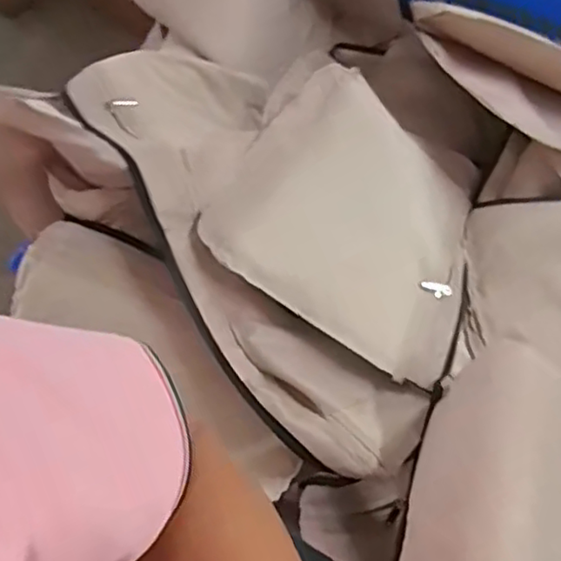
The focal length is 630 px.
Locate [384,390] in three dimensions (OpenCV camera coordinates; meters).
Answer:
(0.093, 0.096, 0.555)

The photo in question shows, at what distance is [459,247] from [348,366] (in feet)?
0.742

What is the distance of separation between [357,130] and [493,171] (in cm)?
19.3

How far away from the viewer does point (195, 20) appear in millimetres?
758

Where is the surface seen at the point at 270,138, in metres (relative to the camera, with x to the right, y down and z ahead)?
(-0.009, -0.141, 0.631)

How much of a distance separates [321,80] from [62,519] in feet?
1.811

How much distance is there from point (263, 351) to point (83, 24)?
1.092m

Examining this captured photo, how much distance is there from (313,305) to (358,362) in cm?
6.5

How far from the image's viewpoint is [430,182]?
70.6cm

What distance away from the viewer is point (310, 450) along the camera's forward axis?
51.6cm

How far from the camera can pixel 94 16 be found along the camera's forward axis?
4.462 ft

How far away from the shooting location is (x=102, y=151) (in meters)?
0.540

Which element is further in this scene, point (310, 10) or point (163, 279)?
point (310, 10)

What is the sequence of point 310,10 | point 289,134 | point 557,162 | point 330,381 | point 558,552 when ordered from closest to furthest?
point 558,552
point 330,381
point 289,134
point 557,162
point 310,10

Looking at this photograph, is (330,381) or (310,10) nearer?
(330,381)

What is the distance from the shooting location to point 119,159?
21.98 inches

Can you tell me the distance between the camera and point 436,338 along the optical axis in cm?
59.2

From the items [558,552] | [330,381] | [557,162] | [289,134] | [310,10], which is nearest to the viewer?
[558,552]

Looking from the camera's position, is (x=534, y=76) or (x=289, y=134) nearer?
(x=289, y=134)

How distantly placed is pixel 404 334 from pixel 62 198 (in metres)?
0.333

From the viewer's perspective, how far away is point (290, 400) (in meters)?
0.530

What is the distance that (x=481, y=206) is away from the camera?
722 millimetres

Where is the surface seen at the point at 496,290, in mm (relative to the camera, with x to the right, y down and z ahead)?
(243, 11, 690)
